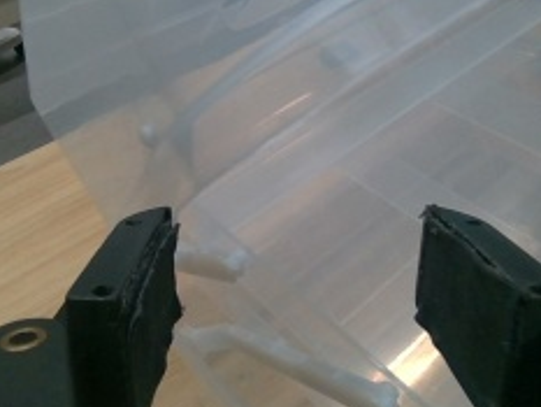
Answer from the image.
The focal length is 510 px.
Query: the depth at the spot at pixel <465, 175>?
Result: 40.8 cm
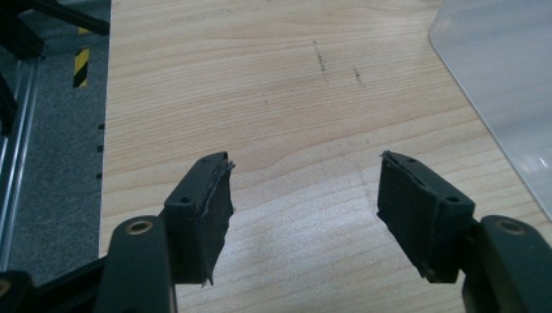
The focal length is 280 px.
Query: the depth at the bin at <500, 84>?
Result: 17.7 cm
